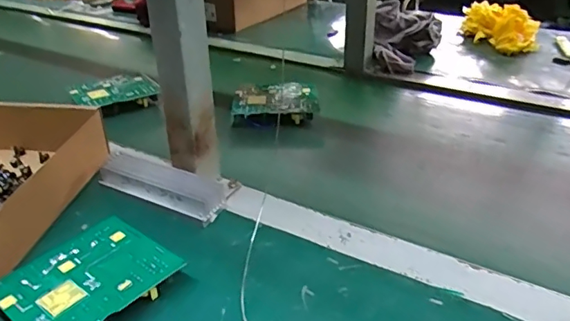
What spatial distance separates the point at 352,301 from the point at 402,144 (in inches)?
12.39

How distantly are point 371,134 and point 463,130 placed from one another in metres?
0.128

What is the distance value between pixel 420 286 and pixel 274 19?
0.920 metres

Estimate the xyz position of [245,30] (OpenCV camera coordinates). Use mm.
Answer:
(-92, -301, 1163)

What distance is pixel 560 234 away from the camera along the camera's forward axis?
517 mm

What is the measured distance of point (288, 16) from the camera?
1.275m

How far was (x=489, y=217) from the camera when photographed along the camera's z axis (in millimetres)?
552

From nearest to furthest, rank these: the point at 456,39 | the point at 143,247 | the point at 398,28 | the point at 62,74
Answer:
the point at 143,247, the point at 398,28, the point at 456,39, the point at 62,74

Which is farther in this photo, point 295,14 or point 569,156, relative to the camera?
point 295,14

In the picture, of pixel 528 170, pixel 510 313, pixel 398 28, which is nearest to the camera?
pixel 510 313

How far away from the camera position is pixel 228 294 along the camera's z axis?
45.0 centimetres

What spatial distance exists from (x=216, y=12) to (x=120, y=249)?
0.800 metres

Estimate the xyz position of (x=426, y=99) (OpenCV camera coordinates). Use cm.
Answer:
(22.6, -9.8, 80.4)

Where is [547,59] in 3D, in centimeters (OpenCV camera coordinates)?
(49.1, -18.9, 94.3)

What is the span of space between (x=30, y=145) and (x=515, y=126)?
0.663 meters

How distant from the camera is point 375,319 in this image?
0.418 metres

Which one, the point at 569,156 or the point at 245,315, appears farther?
the point at 569,156

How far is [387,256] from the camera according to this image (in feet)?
1.594

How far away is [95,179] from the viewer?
1.982 ft

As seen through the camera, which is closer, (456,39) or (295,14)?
(456,39)

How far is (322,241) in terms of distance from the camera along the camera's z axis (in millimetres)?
506

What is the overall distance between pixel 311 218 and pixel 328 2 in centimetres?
102.9

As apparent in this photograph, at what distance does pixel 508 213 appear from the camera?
55.3 cm
